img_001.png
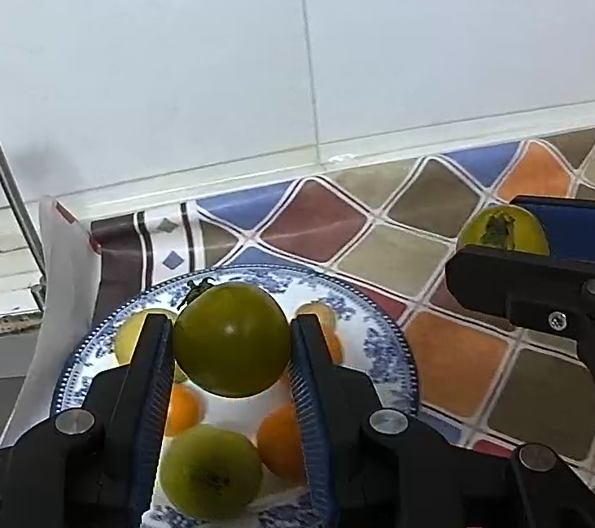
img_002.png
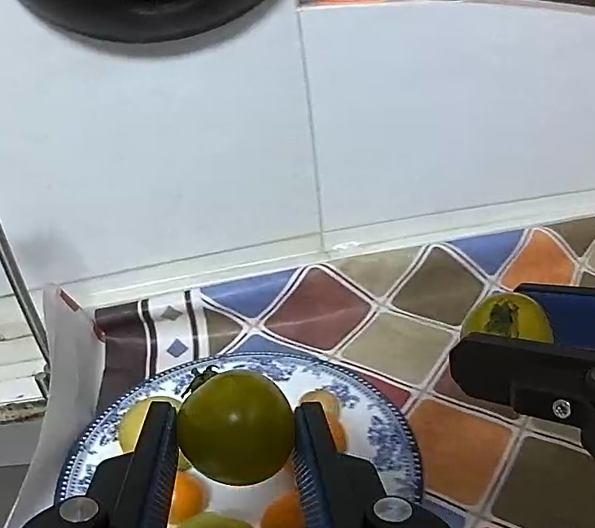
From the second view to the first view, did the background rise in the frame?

yes

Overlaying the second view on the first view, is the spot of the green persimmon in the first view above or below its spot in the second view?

above

